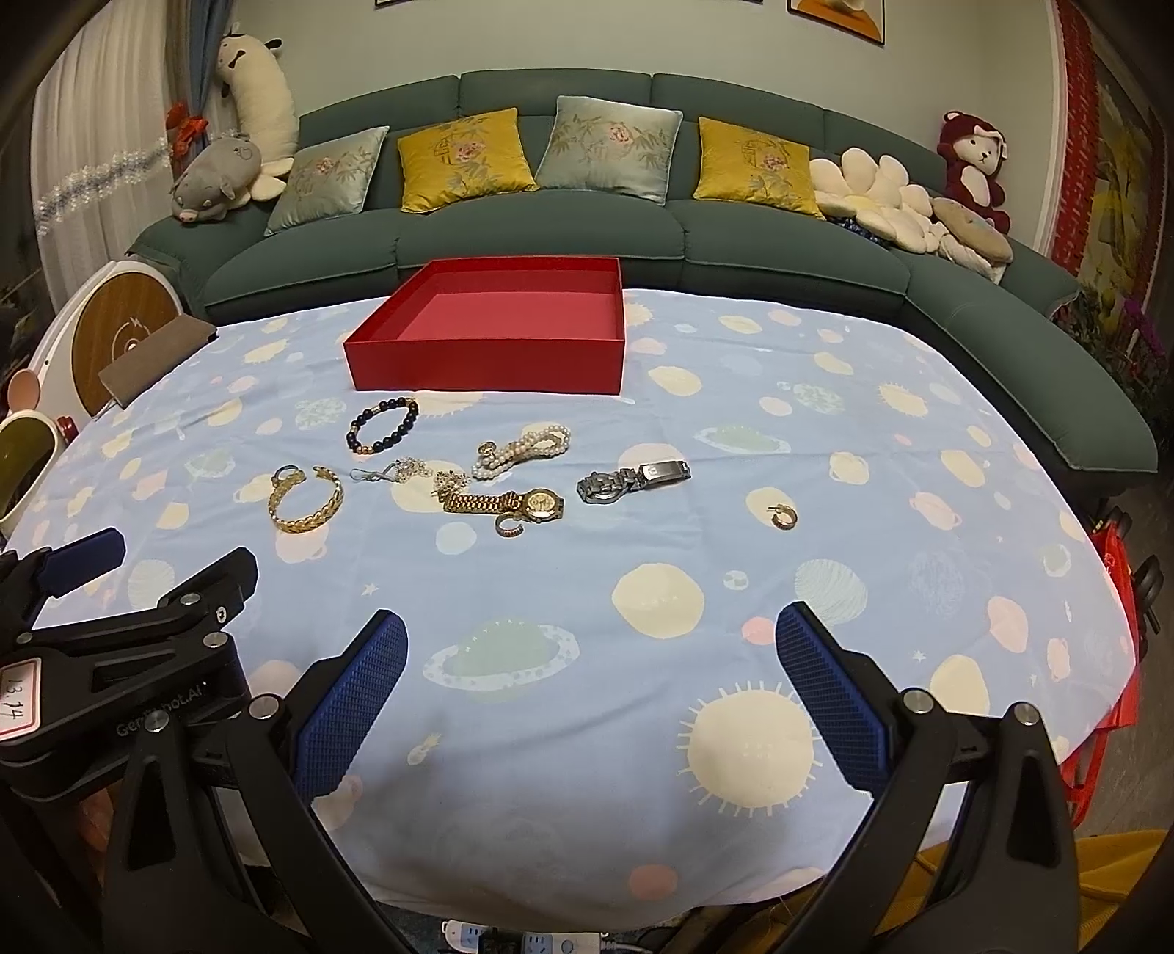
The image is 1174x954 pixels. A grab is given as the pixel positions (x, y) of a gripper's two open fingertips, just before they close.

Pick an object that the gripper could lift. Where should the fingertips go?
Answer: [[506, 432], [544, 472]]

